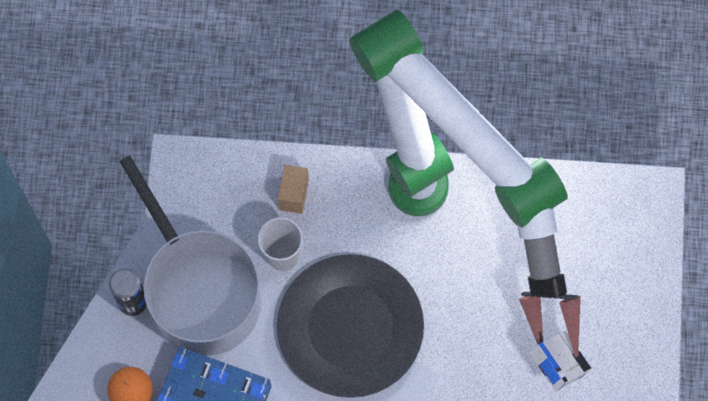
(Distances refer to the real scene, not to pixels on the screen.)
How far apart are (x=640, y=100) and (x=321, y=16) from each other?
75.7 cm

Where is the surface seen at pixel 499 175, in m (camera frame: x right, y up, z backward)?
(0.237, 0.040, -3.356)

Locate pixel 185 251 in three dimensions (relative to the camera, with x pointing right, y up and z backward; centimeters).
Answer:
(-30.0, -9.0, -368.1)

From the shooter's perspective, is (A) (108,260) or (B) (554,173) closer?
(B) (554,173)

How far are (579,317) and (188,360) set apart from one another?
0.69 m

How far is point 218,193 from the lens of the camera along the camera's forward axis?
3746 mm

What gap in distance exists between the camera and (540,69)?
15.471 feet

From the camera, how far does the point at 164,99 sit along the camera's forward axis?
470.6cm

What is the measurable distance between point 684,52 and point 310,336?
1.47 m

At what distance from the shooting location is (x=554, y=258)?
3.40 meters

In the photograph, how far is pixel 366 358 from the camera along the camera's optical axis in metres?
3.65

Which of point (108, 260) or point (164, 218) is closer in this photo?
point (164, 218)

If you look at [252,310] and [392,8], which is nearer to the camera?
[252,310]

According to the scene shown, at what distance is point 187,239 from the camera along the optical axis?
142.75 inches

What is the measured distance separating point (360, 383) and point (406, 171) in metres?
0.38

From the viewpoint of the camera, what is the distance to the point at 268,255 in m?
3.59

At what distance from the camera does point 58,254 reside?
4.60m
